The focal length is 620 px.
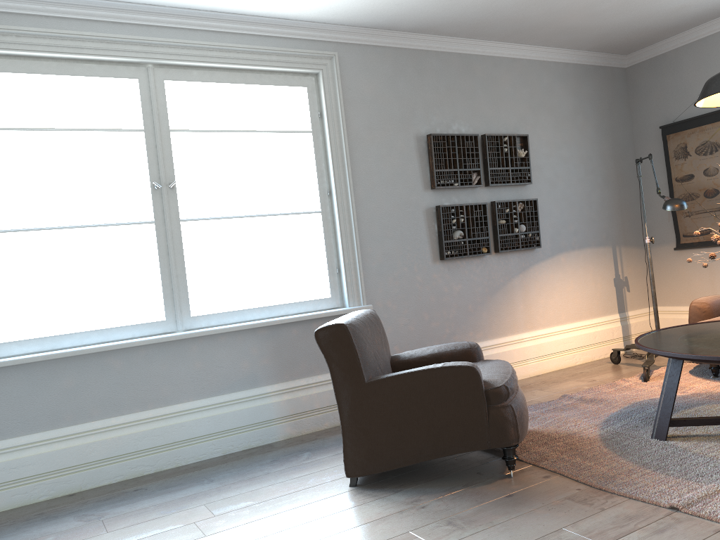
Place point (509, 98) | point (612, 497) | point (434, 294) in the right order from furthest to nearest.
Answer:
point (509, 98), point (434, 294), point (612, 497)

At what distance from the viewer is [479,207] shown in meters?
4.91

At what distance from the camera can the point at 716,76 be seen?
9.80ft

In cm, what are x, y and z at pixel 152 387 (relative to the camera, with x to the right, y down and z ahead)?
(-122, 72, 367)

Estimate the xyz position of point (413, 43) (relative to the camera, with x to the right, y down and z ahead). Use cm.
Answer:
(40, -168, 471)

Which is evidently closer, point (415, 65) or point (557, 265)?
point (415, 65)

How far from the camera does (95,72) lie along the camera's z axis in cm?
365

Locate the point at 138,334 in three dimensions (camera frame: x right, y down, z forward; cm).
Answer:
(-131, 40, 368)

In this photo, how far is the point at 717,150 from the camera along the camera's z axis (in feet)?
17.2

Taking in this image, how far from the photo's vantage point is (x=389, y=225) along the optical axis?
4.55m

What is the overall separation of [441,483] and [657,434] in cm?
115

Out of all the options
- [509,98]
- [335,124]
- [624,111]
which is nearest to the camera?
[335,124]

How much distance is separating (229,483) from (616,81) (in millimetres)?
4988

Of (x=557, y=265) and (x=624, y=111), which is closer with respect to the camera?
(x=557, y=265)

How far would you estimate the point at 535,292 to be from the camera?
205 inches

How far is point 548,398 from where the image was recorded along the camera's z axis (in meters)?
4.29

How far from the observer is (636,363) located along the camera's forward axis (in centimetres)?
511

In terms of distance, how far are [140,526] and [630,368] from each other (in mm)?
3839

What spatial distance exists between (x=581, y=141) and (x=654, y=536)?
4.12 meters

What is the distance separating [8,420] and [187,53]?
2.35m

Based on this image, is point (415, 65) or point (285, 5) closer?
point (285, 5)

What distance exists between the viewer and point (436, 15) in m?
4.37

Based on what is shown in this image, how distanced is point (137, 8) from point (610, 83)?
4256 millimetres
